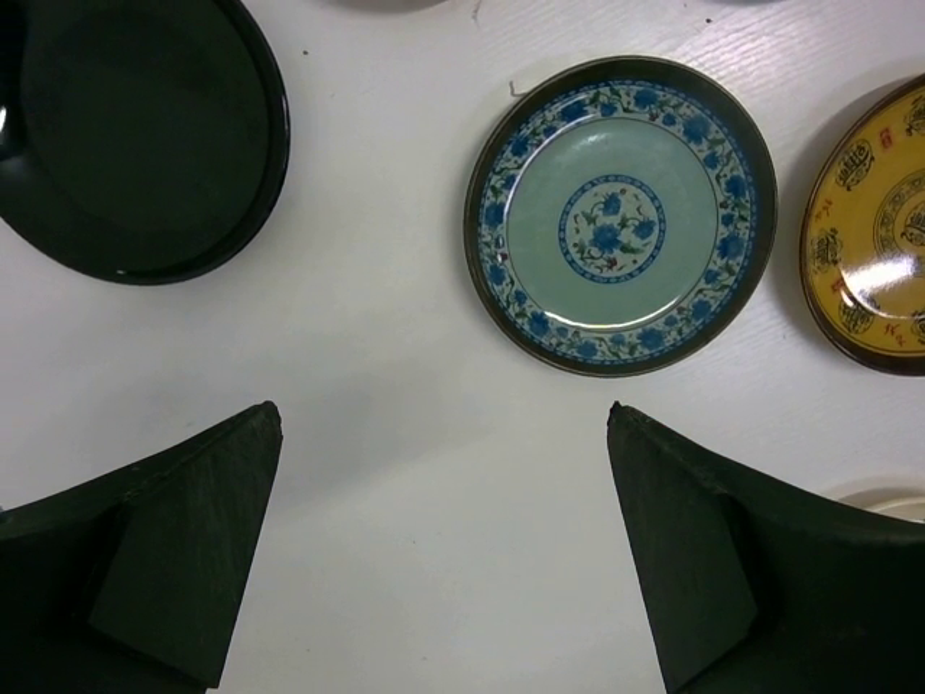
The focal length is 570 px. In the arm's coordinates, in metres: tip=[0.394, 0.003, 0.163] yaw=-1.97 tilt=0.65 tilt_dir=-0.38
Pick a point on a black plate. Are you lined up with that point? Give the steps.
Black plate: at (139, 139)
Spot straight below the gripper: (457, 320)
Offset right in the picture ≈ -0.146 m
Offset up in the picture ≈ 0.089 m
Picture right, in the arm's axes = (cos(yaw), sin(yaw)) = (cos(-1.97), sin(-1.97)) = (-0.389, -0.921)
Picture up, in the arm's axes = (-sin(yaw), cos(yaw)) = (0.921, -0.389)
Move = offset right * picture right + offset up * picture up = -0.146 * (-0.389, -0.921) + 0.089 * (0.921, -0.389) = (0.139, 0.100) m
Goal = tip + move = (0.394, 0.003) + (0.139, 0.100) = (0.533, 0.103) m
Distance to move = sqrt(0.139^2 + 0.100^2) = 0.171 m
Lined up (within 0.02 m)? 0.171 >= 0.02, so no
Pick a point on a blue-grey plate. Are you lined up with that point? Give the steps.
Blue-grey plate: at (622, 216)
Spot straight below the gripper: (457, 320)
Offset right in the picture ≈ 0.083 m
Offset up in the picture ≈ 0.053 m
Picture right, in the arm's axes = (cos(yaw), sin(yaw)) = (cos(-1.97), sin(-1.97)) = (-0.389, -0.921)
Picture up, in the arm's axes = (-sin(yaw), cos(yaw)) = (0.921, -0.389)
Move = offset right * picture right + offset up * picture up = 0.083 * (-0.389, -0.921) + 0.053 * (0.921, -0.389) = (0.017, -0.097) m
Goal = tip + move = (0.394, 0.003) + (0.017, -0.097) = (0.411, -0.094) m
Distance to move = sqrt(0.017^2 + (-0.097)^2) = 0.098 m
Lined up (within 0.02 m)? 0.098 >= 0.02, so no
